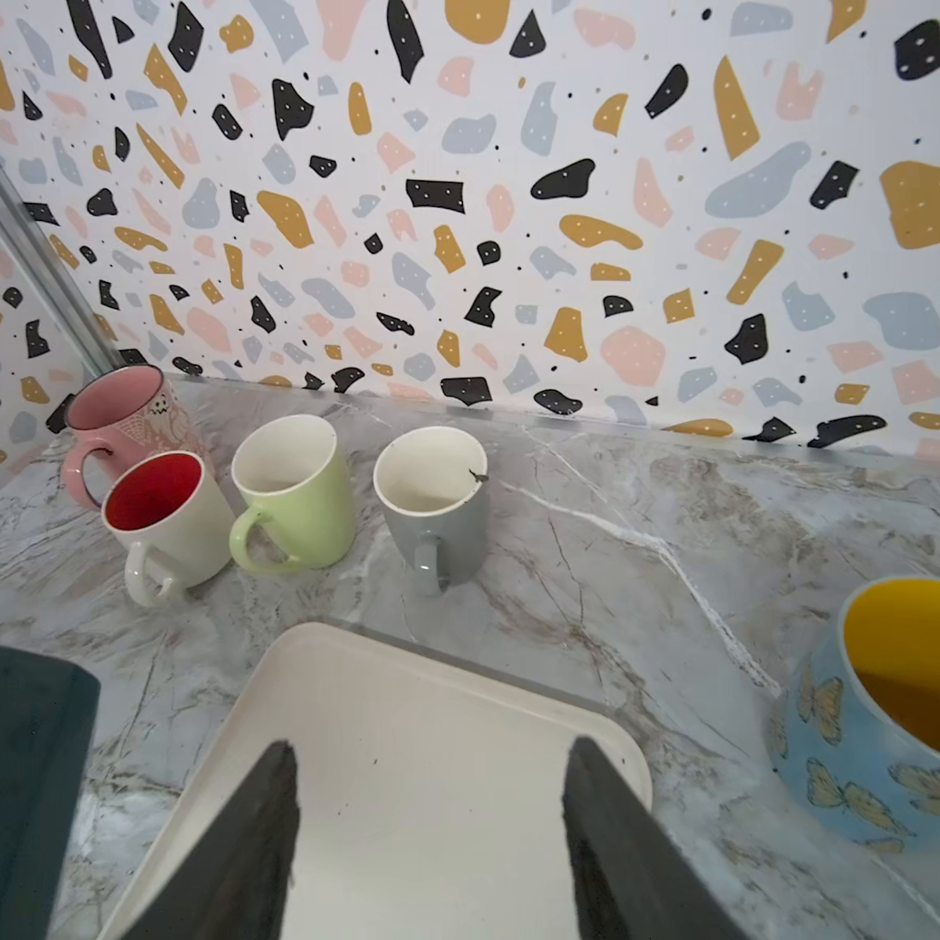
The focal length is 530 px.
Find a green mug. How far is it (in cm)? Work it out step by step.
Position in the image: (292, 498)
Endpoints: (240, 494), (353, 494)
Size in pixels = 353 - 240 = 113 px
Real size: about 8.6 cm
Depth = focal length * real size / size in pixels = 530 * 8.6 / 113 = 40.3 cm
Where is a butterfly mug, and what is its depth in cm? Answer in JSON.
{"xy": [929, 716], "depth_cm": 27.7}
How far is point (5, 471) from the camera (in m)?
0.66
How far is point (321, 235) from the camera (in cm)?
51.8
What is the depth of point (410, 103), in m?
0.41
